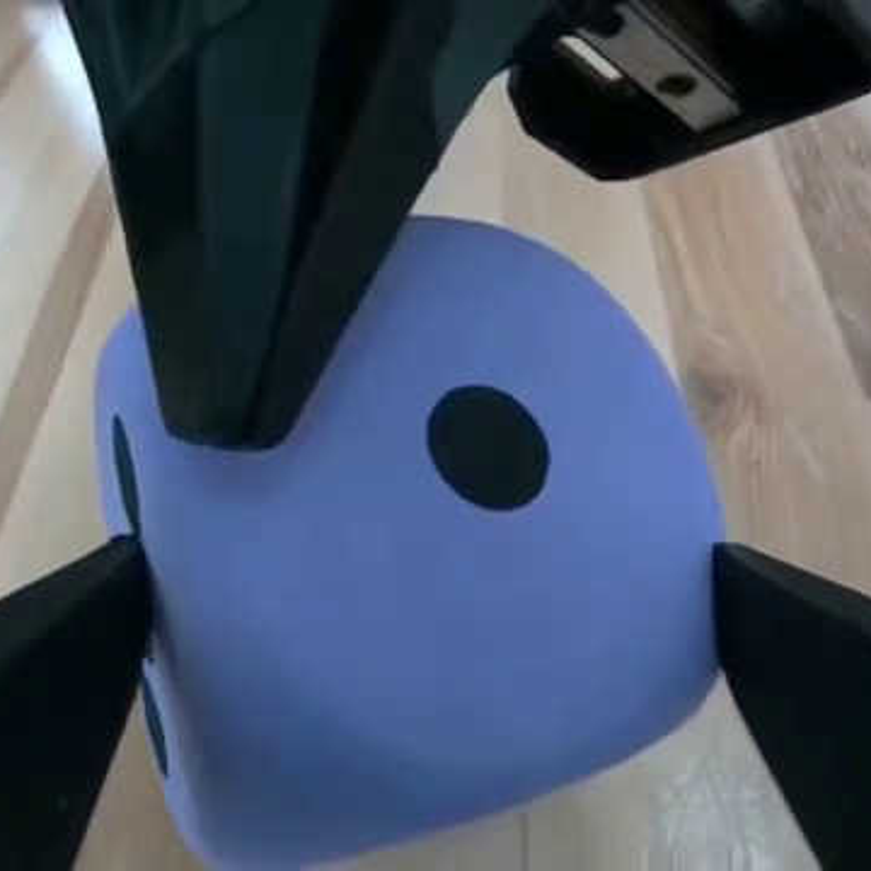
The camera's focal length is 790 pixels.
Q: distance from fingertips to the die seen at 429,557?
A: 0.6 inches.
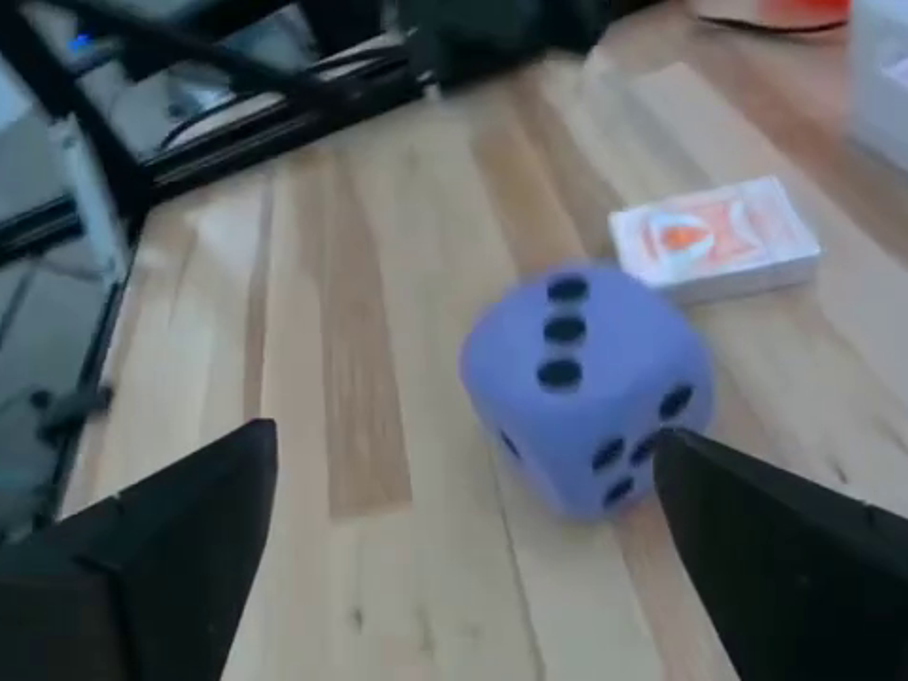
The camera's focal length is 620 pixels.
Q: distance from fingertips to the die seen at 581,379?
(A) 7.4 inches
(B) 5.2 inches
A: (B)
